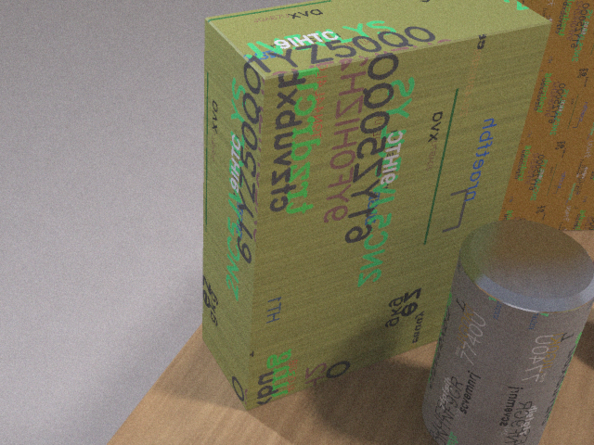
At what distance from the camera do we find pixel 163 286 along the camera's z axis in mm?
1616

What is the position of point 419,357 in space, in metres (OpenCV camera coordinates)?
(0.074, 0.081, 0.521)

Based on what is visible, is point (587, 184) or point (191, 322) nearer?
point (587, 184)

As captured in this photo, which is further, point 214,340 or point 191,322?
point 191,322

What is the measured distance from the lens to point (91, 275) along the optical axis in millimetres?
1626

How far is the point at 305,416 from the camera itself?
1.572ft

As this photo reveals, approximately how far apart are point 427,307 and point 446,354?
0.236ft

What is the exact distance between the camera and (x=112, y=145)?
197.5 centimetres

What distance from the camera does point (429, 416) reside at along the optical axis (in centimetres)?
46.8

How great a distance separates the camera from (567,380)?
0.52 m

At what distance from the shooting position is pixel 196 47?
2.38 metres

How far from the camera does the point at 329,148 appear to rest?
392 mm

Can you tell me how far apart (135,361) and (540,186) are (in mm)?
1004

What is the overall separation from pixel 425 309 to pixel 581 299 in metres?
0.13

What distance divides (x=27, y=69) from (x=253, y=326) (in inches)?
76.94

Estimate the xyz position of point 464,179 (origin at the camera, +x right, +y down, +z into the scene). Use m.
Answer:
(0.088, -0.023, 0.453)

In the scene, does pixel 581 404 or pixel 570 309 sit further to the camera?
pixel 581 404

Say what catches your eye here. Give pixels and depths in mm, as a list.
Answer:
- box (351, 175): 409 mm
